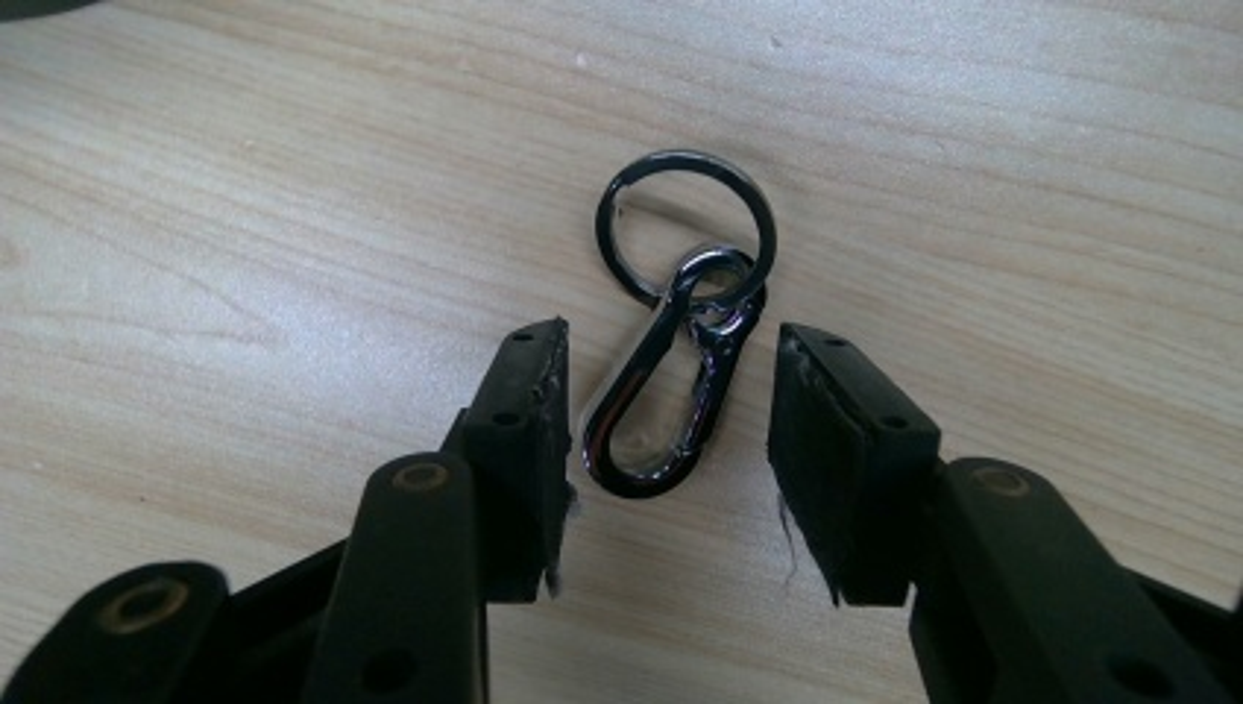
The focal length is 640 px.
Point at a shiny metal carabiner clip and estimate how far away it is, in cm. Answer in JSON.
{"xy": [719, 327], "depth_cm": 9.6}
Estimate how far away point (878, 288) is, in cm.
11.4
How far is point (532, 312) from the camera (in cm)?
11.6
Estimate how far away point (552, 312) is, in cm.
11.6
